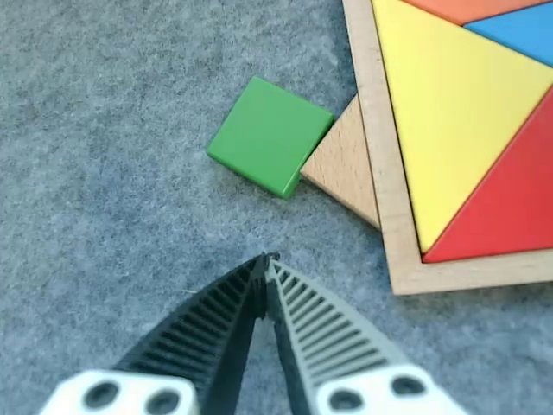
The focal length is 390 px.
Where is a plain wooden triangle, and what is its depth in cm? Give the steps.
Location: (345, 166)
Edges: (300, 172), (368, 161)
Size in the image = sqrt((368 - 300)^2 + (172 - 161)^2) = 69 px
Physical size: about 2.4 cm
Distance = focal length * physical size / size in the image = 390 * 2.4 / 69 = 13.6 cm
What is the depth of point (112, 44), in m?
0.187
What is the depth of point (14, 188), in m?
0.187
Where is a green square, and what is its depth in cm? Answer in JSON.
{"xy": [270, 133], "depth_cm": 14.5}
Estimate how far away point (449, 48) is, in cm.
13.3
